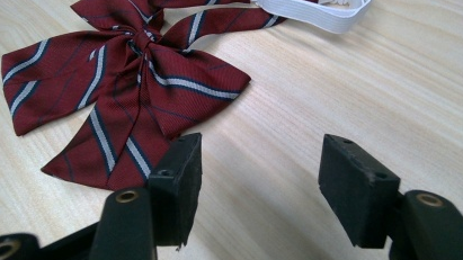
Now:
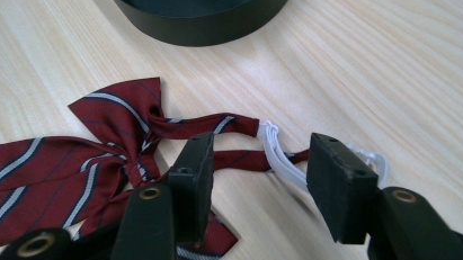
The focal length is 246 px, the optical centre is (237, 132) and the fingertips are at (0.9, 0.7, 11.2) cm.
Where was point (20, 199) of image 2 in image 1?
[34, 91]
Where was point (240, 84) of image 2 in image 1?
out of view
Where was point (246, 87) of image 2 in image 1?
out of view
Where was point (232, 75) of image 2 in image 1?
out of view
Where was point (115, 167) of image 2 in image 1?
[122, 44]
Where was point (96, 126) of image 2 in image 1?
[98, 18]
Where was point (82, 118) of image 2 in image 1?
[84, 14]
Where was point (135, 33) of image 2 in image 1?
out of view
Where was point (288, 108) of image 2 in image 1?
out of view
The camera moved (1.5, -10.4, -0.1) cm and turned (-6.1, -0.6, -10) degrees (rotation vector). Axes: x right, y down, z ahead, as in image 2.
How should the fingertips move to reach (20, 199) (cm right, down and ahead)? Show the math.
Match in image 1: (34, 91)
Lens distortion: small
Without the rotation = (34, 91) rotated by (6.1, 0.6, 10) degrees = (45, 28)
Parallax in y = 28 - 199 = -171 px
Pixels from centre = 28 - 132 = -104 px
Depth = (focal length * move down - pixels from centre * move ahead) / parallax = (246 * (-10.4) - (-104) * (-0.1)) / (-171) = (-2558.4 - 10.4) / (-171) = -2568.8 / (-171) = 15.0 cm
Right of the camera = (x - centre x) * depth / focal length = (20 - 237) * 15.0 / 246 = -13.2 cm
Down from the camera = (y - centre y) * depth / focal length = (199 - 132) * 15.0 / 246 = 4.1 cm
From the fingertips = (right, down, depth) - fingertips = (-13.2, 4.1, 15.0) - (0.9, 0.7, 11.2) = (-14.1, 3.4, 3.8) cm
Between the fingers? no
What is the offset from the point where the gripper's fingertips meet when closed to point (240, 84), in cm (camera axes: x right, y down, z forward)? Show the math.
Match in image 1: out of view, so can't triangulate
Estimated depth ≈ 16.9 cm
Right of the camera = (x - centre x) * depth / focal length = (240 - 237) * 16.9 / 246 = 0.2 cm
Down from the camera = (y - centre y) * depth / focal length = (84 - 132) * 16.9 / 246 = -3.3 cm
From the fingertips = (right, down, depth) - fingertips = (0.2, -3.3, 16.9) - (0.9, 0.7, 11.2) = (-0.7, -4.0, 5.7) cm
Between the fingers? no
